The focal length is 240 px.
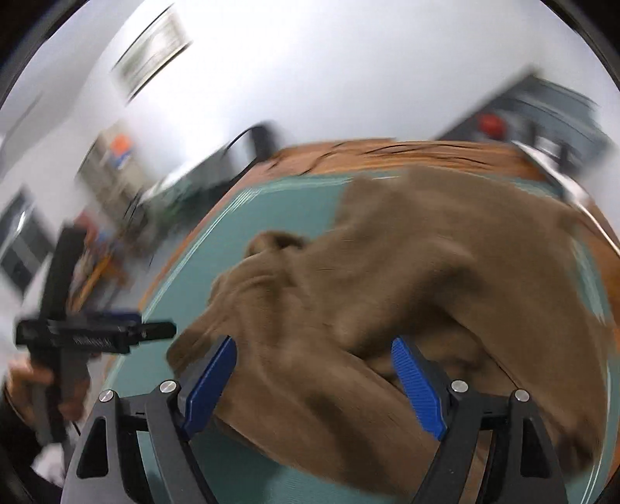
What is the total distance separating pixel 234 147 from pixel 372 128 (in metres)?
1.311

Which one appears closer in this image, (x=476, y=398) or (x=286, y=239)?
(x=476, y=398)

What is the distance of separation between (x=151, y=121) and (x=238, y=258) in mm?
2960

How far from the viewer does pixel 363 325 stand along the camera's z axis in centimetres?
17.3

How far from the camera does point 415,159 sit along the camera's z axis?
474 millimetres

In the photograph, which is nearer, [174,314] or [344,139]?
[174,314]

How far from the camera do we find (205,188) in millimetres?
2133

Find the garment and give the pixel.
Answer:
[387,290]

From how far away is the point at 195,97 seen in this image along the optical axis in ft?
5.535

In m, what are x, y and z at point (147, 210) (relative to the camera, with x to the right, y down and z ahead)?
(-2.053, -0.768, 2.361)

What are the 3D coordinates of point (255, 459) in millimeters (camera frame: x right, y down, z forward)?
(-58, 186, 180)

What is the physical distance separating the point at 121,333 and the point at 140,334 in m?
0.024

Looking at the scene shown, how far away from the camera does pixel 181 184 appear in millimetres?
2145

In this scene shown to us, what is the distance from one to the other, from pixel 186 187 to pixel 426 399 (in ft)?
8.837

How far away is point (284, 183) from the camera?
1.855ft

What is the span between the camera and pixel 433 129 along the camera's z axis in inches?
57.95

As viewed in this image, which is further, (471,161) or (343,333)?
(471,161)

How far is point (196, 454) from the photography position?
0.192m
